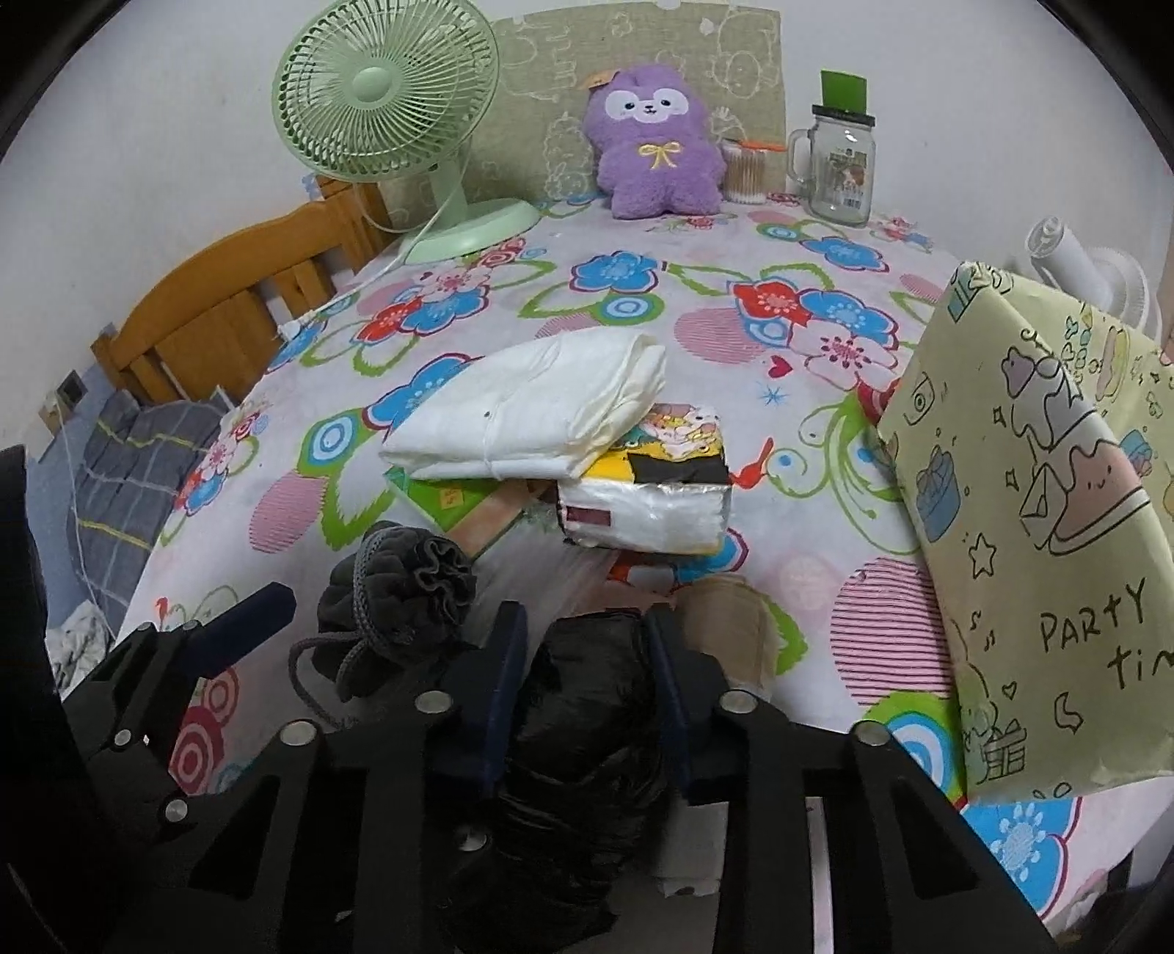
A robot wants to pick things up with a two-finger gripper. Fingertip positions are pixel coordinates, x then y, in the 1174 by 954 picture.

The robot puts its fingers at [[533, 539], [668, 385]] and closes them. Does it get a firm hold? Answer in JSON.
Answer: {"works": true}

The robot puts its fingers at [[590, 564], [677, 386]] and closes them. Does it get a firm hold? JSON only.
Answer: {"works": true}

